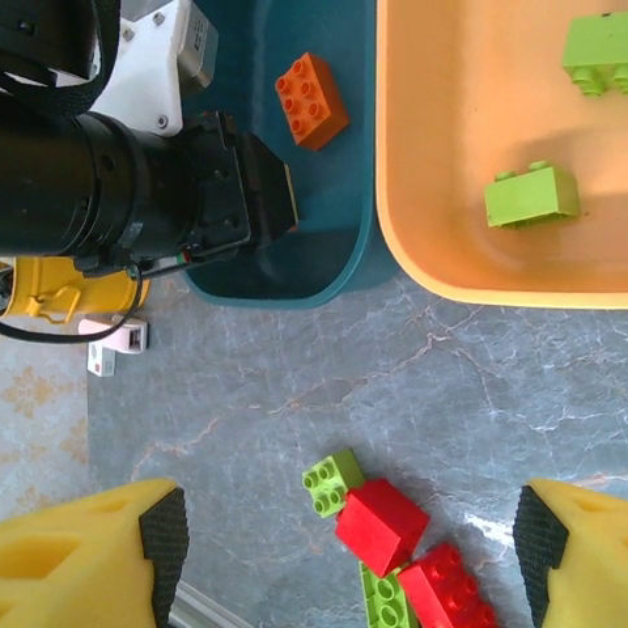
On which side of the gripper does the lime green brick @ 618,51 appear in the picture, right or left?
right
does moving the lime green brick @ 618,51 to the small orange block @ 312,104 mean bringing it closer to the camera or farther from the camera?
farther
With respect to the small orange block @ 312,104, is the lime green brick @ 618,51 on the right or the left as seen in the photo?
right
